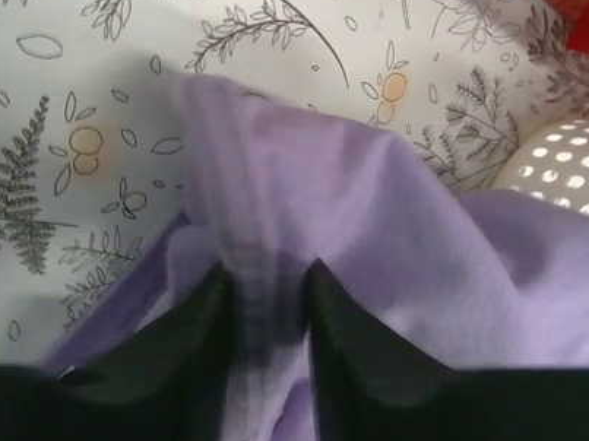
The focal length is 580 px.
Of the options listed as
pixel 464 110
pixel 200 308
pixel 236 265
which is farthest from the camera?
pixel 464 110

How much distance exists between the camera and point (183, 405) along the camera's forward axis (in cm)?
7.6

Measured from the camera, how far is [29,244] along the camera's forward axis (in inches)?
5.89

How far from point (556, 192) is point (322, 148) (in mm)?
139

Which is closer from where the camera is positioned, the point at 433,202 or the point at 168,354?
the point at 168,354

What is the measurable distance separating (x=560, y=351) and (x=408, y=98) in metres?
0.104

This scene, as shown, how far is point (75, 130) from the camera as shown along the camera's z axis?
145 mm

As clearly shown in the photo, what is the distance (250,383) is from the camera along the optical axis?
14.3cm

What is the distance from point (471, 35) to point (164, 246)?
14.9 cm

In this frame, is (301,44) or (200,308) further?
(301,44)

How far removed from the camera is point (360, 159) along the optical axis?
0.524ft

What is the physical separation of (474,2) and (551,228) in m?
0.101

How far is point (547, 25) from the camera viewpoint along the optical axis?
261 millimetres

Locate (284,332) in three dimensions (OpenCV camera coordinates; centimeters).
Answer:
(-0.3, 2.7, 14.2)

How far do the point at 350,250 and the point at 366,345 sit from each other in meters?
0.069

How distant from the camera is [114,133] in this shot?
0.497ft

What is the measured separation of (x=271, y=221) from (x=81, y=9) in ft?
0.224

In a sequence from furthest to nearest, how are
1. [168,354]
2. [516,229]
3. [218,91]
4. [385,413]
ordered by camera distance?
[516,229]
[218,91]
[168,354]
[385,413]

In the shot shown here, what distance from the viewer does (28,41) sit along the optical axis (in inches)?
5.06

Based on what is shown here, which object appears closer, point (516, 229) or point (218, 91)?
point (218, 91)

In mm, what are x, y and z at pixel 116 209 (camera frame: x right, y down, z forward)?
(-51, -3, 161)

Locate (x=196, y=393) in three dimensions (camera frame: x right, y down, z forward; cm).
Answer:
(-1.5, 2.6, 8.8)

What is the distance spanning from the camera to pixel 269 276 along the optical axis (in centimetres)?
13.6
